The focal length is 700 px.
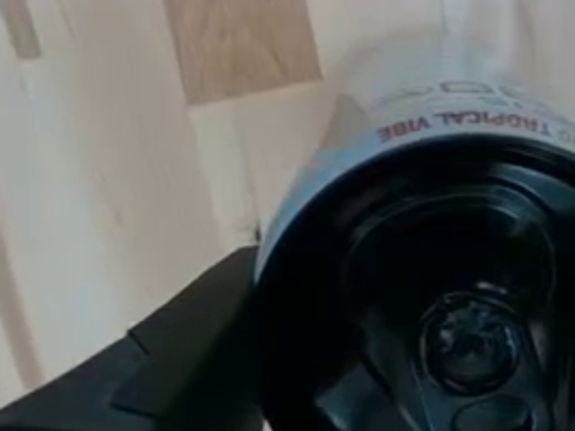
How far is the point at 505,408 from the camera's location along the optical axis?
82 millimetres

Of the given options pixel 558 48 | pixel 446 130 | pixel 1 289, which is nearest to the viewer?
pixel 446 130

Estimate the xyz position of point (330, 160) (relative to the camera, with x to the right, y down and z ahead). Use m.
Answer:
(0.006, -0.007, 0.087)

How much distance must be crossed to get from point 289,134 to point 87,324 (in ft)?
0.339

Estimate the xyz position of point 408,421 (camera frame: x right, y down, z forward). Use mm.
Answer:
(15, 25, 86)

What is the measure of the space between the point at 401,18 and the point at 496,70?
0.036 meters

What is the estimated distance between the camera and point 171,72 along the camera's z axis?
23.7 centimetres

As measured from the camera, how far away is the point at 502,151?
0.076 metres

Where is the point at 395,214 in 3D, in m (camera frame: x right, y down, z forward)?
(0.013, 0.000, 0.081)

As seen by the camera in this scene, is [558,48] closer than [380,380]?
No

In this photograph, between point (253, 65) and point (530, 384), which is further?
point (253, 65)

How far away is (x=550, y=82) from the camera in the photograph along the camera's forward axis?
22.4 centimetres

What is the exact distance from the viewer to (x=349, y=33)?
0.743 ft

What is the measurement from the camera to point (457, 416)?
0.083m

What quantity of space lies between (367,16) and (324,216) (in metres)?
0.158

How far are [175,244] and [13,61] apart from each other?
0.082 meters

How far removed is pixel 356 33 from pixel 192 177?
7.5 centimetres

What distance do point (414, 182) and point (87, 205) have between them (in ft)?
0.634

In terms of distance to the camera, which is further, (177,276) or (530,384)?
(177,276)

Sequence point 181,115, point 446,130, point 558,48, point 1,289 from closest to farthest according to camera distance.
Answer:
point 446,130
point 558,48
point 181,115
point 1,289

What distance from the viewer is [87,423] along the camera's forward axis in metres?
0.060

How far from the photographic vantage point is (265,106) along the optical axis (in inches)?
9.32

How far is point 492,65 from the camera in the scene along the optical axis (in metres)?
0.224
